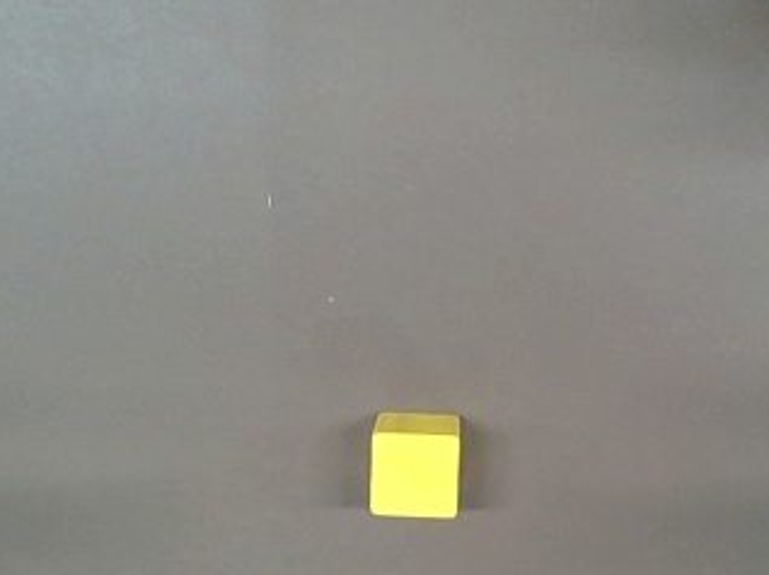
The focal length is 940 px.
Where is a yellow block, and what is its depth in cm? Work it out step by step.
Location: (414, 455)
Edge pixels: (371, 466), (458, 466)
Size in the image = 458 - 371 = 87 px
Real size ≈ 4.9 cm
Distance from the camera = focal length * real size / size in the image = 940 * 4.9 / 87 = 52.9 cm
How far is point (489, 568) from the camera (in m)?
0.596
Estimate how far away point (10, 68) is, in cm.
53.7
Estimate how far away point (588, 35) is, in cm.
53.1
